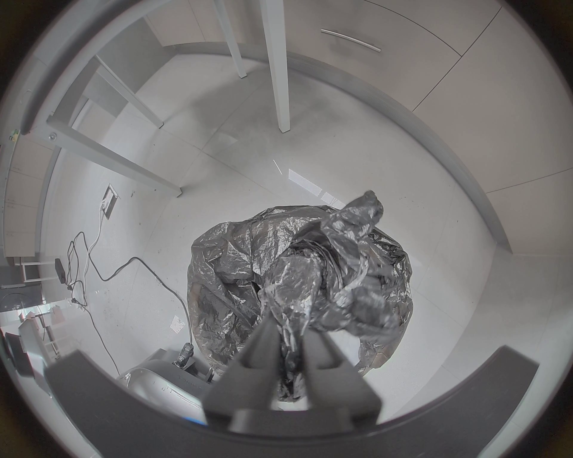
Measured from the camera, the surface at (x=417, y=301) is 14.7 in away.
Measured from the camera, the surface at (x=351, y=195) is 15.6 in away.
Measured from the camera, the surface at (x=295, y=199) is 15.6 in away.
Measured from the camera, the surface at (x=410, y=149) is 15.7 in away.
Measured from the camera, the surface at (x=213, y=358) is 5.2 in away.
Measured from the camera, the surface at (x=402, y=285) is 4.8 in away.
